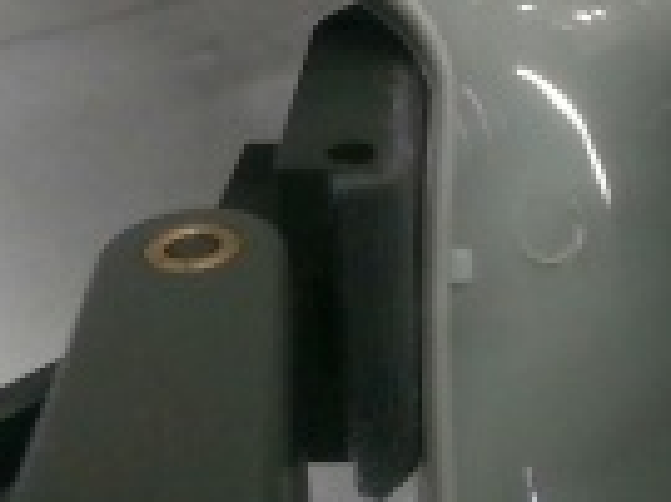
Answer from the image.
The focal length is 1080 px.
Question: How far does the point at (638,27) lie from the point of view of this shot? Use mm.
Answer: around 100 mm

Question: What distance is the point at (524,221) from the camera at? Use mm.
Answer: around 94 mm

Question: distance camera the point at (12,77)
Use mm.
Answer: around 147 mm

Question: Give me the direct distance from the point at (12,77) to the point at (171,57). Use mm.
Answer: around 20 mm

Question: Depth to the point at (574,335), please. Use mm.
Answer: around 90 mm

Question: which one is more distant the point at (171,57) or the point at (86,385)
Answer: the point at (171,57)

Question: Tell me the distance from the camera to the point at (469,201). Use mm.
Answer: around 95 mm

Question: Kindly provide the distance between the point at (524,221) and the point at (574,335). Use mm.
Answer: around 11 mm

